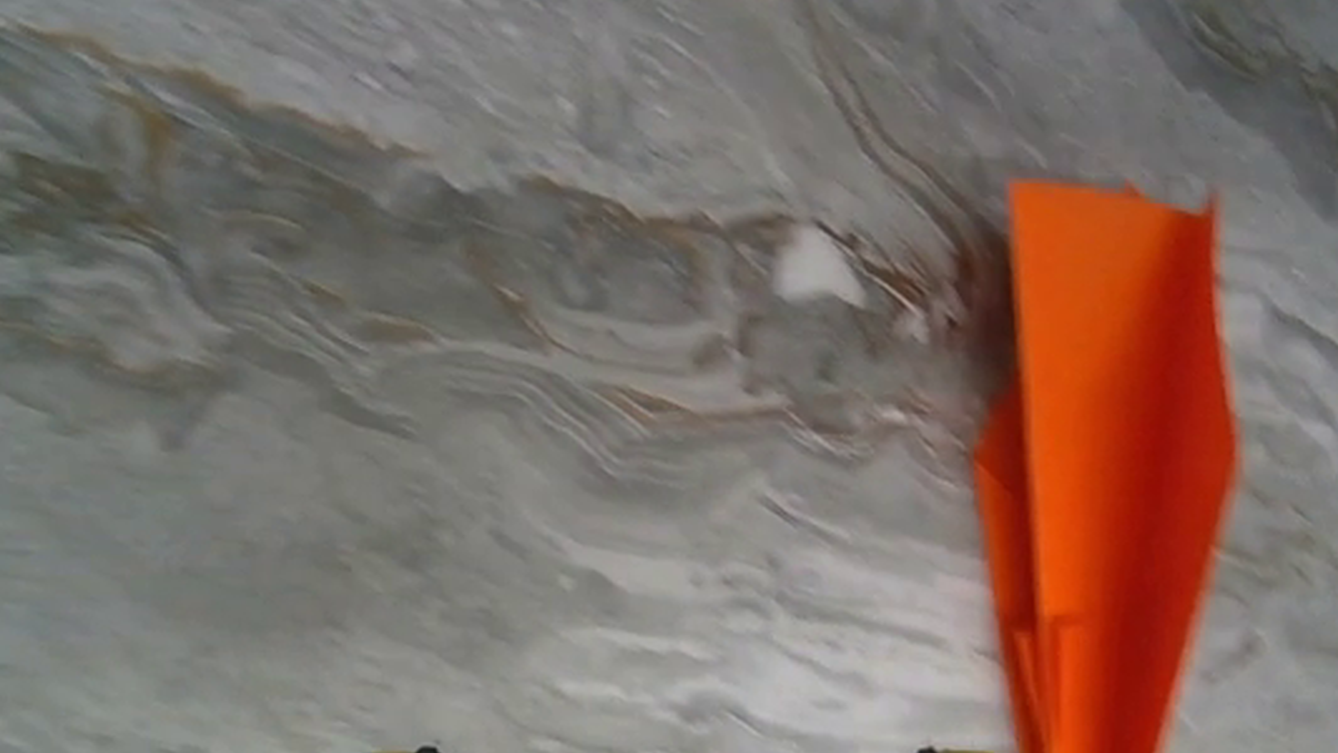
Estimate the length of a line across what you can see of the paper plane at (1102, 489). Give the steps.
Real size ≈ 5.3 cm
Opposite edges: (974, 472), (1223, 505)
Size in the image = √((1223 − 974)² + (505 − 472)²) = 251 px
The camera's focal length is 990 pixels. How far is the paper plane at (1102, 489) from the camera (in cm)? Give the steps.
Depth = focal length × real size / size in the image = 990 × 5.3 / 251 = 20.9 cm
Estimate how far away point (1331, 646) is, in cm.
26.4
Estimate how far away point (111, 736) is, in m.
0.158
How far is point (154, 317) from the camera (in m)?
0.169
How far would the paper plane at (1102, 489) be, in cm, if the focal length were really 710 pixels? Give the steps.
Depth = focal length × real size / size in the image = 710 × 5.3 / 251 = 15.0 cm
